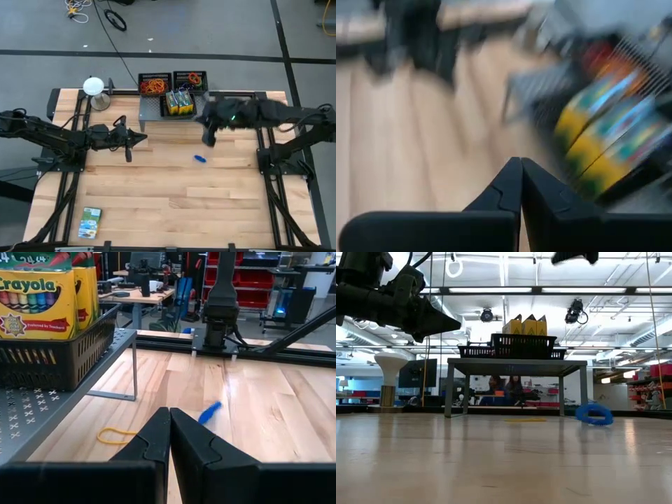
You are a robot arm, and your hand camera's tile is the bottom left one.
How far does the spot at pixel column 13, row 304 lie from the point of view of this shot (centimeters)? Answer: 18.2 cm
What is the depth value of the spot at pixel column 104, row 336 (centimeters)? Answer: 25.9 cm
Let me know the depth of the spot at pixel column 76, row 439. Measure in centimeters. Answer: 33.3 cm
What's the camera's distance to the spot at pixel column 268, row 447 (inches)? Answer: 13.6 in
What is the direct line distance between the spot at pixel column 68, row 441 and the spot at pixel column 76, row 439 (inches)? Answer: 0.5 in
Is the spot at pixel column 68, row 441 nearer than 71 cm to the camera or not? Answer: Yep
